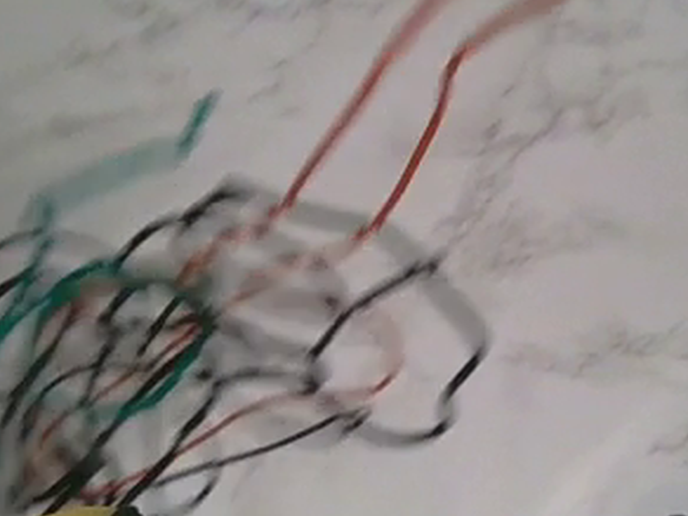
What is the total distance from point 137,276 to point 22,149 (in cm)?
5.6

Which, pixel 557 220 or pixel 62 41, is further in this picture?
pixel 557 220

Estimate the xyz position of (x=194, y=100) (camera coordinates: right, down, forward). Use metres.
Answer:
(-0.055, -0.058, 0.344)

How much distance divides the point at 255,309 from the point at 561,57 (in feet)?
0.710

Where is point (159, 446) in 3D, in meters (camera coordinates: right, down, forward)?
(-0.058, 0.060, 0.294)

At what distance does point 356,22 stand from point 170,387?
0.588ft

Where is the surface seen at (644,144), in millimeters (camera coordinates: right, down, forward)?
(150, -56, 452)

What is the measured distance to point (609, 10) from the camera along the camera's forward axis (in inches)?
18.70

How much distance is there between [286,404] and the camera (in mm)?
319

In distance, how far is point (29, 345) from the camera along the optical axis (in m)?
0.288

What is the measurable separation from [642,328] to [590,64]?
13.6 cm

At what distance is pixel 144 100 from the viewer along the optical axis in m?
0.335

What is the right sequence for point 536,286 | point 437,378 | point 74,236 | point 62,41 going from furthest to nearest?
point 536,286, point 437,378, point 62,41, point 74,236

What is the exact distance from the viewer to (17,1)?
1.067ft

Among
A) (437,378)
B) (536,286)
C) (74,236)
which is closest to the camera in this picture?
(74,236)

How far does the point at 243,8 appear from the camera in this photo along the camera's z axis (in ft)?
1.208

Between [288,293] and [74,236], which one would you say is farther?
[288,293]

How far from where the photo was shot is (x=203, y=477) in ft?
0.975

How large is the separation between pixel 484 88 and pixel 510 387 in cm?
13.8

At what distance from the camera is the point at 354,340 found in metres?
0.339

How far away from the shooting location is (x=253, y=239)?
335 millimetres

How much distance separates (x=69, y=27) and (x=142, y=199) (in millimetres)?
68

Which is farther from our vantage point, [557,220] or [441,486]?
[557,220]
